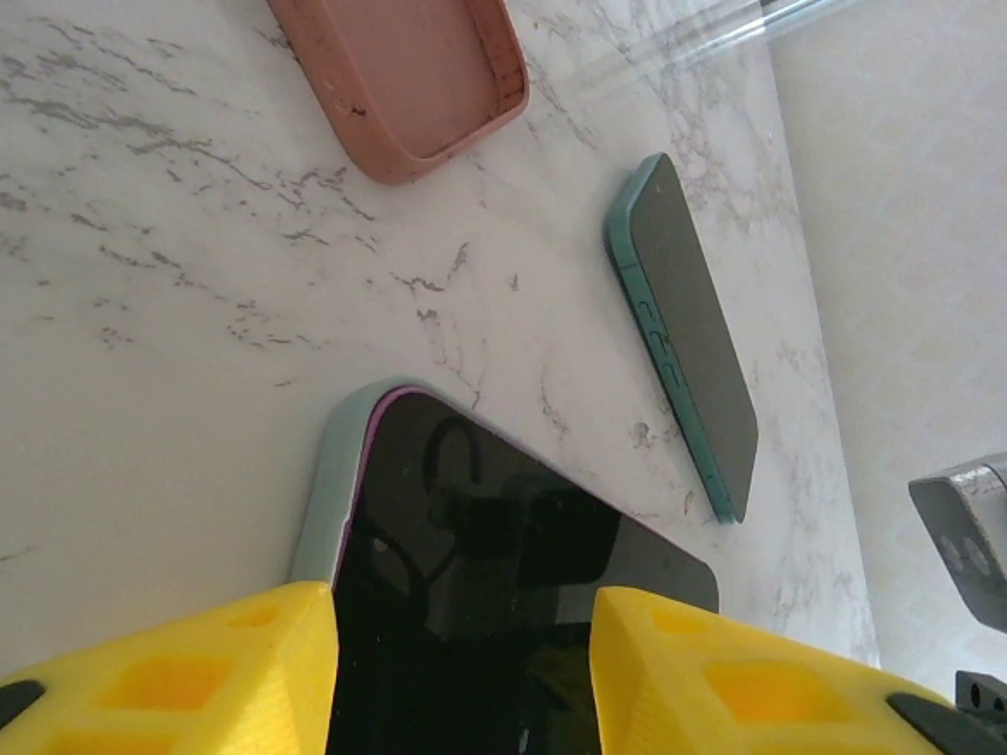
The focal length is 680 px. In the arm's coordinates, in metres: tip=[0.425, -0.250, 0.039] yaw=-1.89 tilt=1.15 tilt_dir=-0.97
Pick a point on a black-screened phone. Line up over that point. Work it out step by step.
Black-screened phone: pixel (495, 604)
Spot straight below the gripper: (379, 619)
Offset right in the image: about 0.032 m
Offset up in the image: about 0.003 m
Image right, in the arm's axes = (cos(yaw), sin(yaw)) = (cos(-1.89), sin(-1.89)) = (-0.314, -0.949)
Image up, in the arm's axes = (-sin(yaw), cos(yaw)) = (0.949, -0.314)
Move = offset right * image right + offset up * image up = 0.032 * (-0.314, -0.949) + 0.003 * (0.949, -0.314) = (-0.007, -0.031) m
New position = tip + move = (0.425, -0.250) + (-0.007, -0.031) = (0.418, -0.281) m
Distance to move = sqrt((-0.007)^2 + (-0.031)^2) = 0.032 m
Lined up before the move (within 0.02 m)? 0.032 >= 0.02, so no
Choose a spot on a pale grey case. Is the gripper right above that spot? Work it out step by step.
Pale grey case: pixel (323, 509)
Spot straight below the gripper: (379, 619)
Offset right in the image: about -0.007 m
Offset up in the image: about 0.017 m
Image right, in the arm's axes = (cos(yaw), sin(yaw)) = (cos(-1.89), sin(-1.89)) = (-0.314, -0.949)
Image up, in the arm's axes = (-sin(yaw), cos(yaw)) = (0.949, -0.314)
Move = offset right * image right + offset up * image up = -0.007 * (-0.314, -0.949) + 0.017 * (0.949, -0.314) = (0.018, 0.001) m
New position = tip + move = (0.425, -0.250) + (0.018, 0.001) = (0.443, -0.249) m
Distance to move = sqrt(0.018^2 + 0.001^2) = 0.018 m
Lined up (within 0.02 m)? 0.018 < 0.02, so yes
